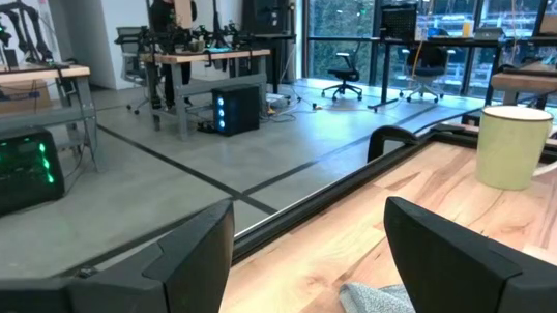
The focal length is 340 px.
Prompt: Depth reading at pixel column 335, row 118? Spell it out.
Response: four hundred twenty-four centimetres

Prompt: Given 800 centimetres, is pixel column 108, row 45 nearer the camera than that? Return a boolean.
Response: true

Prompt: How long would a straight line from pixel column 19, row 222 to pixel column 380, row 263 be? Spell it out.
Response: two hundred forty-seven centimetres

